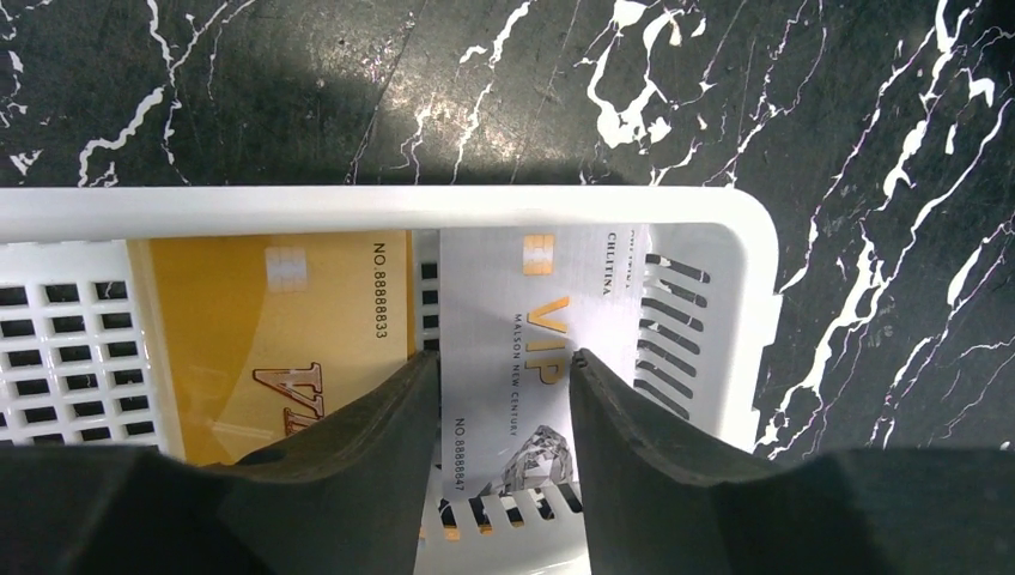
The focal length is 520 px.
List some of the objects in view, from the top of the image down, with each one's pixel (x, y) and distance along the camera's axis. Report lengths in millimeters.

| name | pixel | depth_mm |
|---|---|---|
| gold card | [262, 338] | 123 |
| white plastic basket | [76, 361] | 124 |

